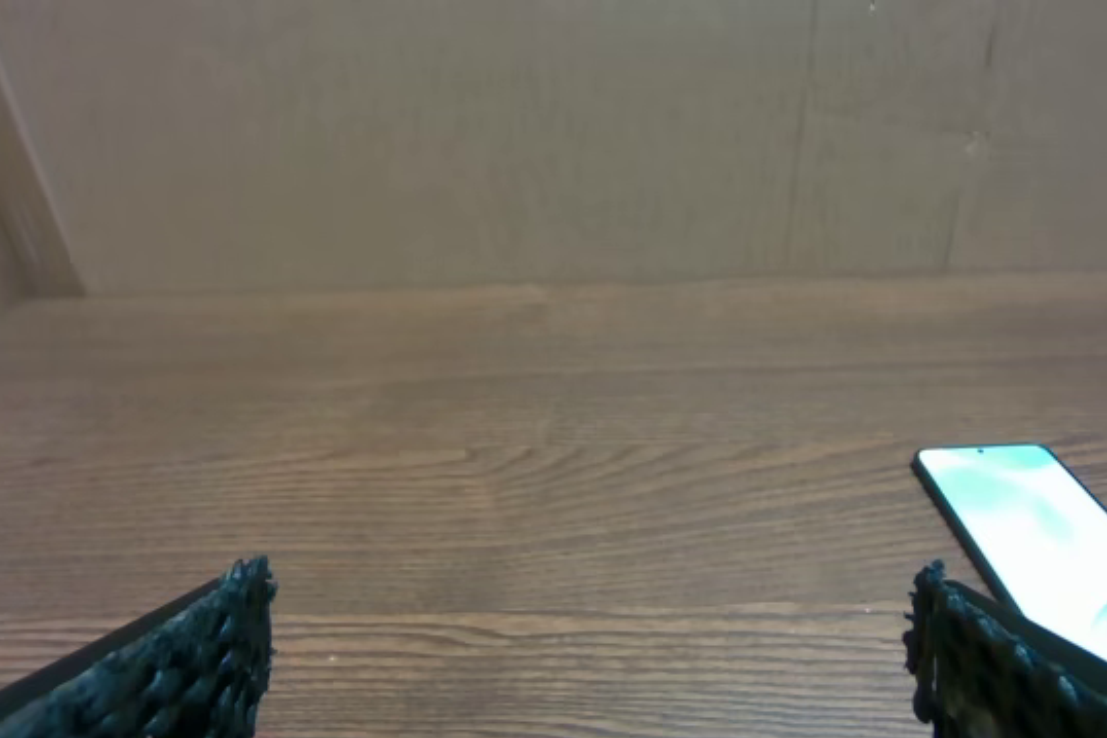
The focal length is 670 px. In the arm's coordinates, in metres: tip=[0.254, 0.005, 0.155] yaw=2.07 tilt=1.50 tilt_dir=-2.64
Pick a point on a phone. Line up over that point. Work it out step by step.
Phone: pixel (1064, 566)
Going straight down, the gripper lands: below the image
Error right in the image ≈ 0.210 m
Error up in the image ≈ 0.151 m
Image right, in the arm's axes = (cos(yaw), sin(yaw)) = (cos(2.07), sin(2.07)) = (-0.479, 0.878)
Image up, in the arm's axes = (-sin(yaw), cos(yaw)) = (-0.878, -0.479)
Move = error right * image right + error up * image up = 0.210 * (-0.479, 0.878) + 0.151 * (-0.878, -0.479) = (-0.233, 0.112) m
Goal = tip + move = (0.254, 0.005) + (-0.233, 0.112) = (0.021, 0.117) m
Distance to move = sqrt((-0.233)^2 + 0.112^2) = 0.259 m
Lined up to begin with (within 0.02 m)? 0.259 >= 0.02, so no
